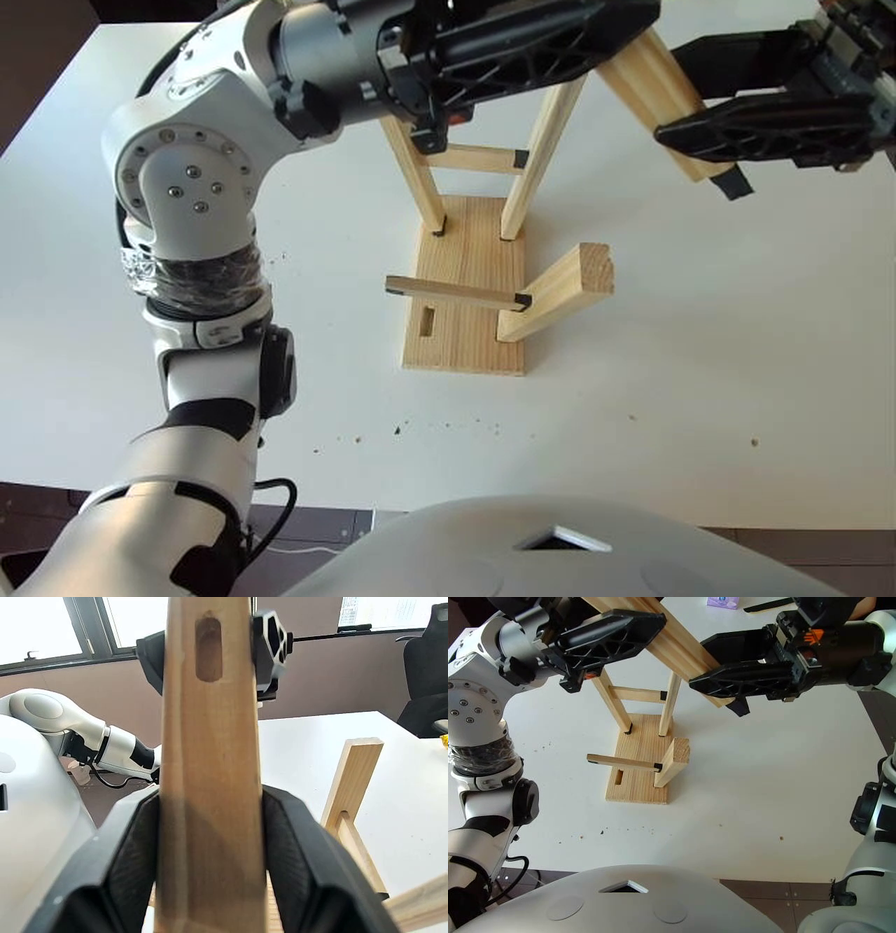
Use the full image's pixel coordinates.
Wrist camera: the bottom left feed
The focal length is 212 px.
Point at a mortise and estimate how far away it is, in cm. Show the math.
Pixel: (207, 658)
Edges: (195, 648), (221, 648)
Apparent span = 221 - 195 = 26 px
Real span ≈ 1.2 cm
Depth = focal length · real span / apparent span = 212 · 1.2 / 26 = 9.8 cm
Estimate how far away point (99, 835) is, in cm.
6.2
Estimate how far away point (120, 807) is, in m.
0.073
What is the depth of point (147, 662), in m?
0.132
